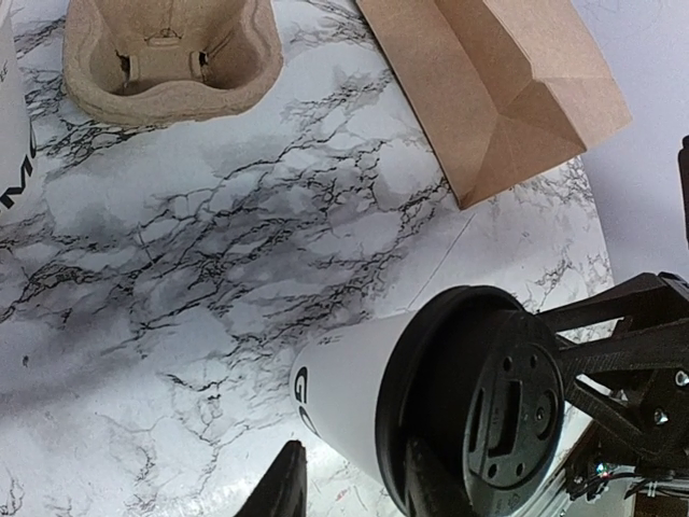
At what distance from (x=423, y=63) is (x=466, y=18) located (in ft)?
0.17

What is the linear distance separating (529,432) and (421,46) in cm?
27.8

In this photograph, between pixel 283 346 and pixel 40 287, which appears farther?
pixel 283 346

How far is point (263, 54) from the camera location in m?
0.15

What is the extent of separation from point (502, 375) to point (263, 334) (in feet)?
0.43

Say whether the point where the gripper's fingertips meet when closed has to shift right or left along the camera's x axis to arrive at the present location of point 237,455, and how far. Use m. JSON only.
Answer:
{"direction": "left", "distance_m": 0.061}

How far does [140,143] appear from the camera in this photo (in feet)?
0.55

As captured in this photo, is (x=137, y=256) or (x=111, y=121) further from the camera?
(x=137, y=256)

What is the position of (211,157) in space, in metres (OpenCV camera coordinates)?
(-0.078, -0.060, 0.187)

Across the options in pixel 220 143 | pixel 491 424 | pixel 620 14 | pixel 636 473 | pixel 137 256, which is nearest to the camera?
pixel 491 424

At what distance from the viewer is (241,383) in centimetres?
17.7

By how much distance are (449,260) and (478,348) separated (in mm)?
183

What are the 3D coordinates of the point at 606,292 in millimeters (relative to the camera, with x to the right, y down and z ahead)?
(128, 13, 151)

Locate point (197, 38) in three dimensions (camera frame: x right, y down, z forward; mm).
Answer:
(-92, -135, 174)

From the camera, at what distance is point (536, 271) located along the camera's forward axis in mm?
337

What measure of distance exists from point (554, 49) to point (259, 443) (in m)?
0.33

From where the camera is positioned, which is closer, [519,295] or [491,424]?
[491,424]

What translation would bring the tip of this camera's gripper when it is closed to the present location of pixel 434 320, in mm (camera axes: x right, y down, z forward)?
(23, -37, 10)

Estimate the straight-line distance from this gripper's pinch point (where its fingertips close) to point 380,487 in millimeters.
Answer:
148

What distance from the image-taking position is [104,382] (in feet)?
0.46

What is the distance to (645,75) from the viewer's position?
39.2cm

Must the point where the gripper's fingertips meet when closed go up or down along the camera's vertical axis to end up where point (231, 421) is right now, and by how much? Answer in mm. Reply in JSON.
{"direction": "down", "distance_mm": 28}

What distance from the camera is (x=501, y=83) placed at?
0.734 ft

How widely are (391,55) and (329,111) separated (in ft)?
0.29

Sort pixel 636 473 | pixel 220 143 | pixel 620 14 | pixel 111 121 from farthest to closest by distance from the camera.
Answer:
1. pixel 620 14
2. pixel 636 473
3. pixel 220 143
4. pixel 111 121

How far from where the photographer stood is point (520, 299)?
1.032 feet

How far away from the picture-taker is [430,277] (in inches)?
10.09
